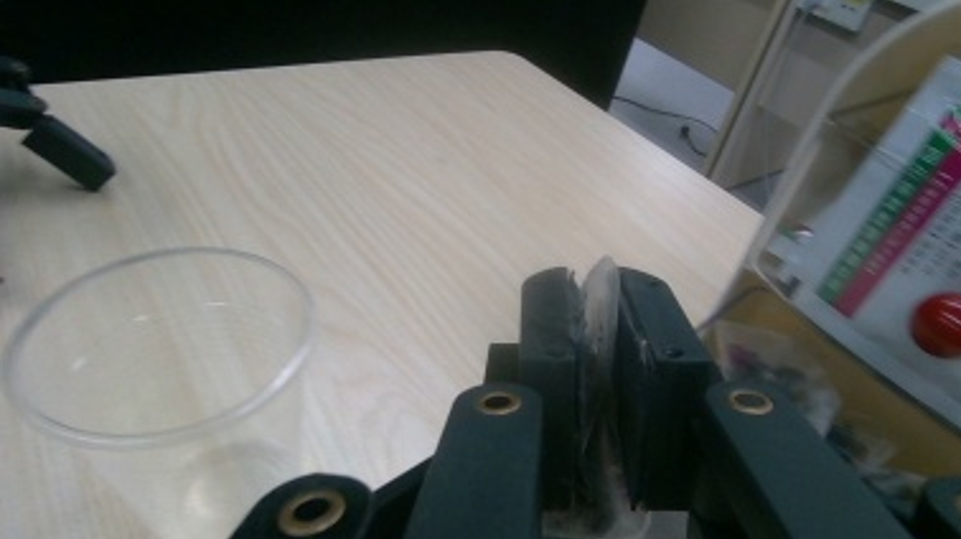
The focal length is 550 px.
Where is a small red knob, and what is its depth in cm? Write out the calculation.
Location: (952, 321)
Edge pixels: (950, 293), (950, 357)
Size in the image = 357 − 293 = 64 px
True size ≈ 1.6 cm
Depth = focal length × true size / size in the image = 550 × 1.6 / 64 = 13.8 cm
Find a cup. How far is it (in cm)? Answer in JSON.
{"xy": [156, 357], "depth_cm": 17.7}
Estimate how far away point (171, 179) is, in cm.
33.4
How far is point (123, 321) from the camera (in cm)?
16.5
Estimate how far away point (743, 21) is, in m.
1.392
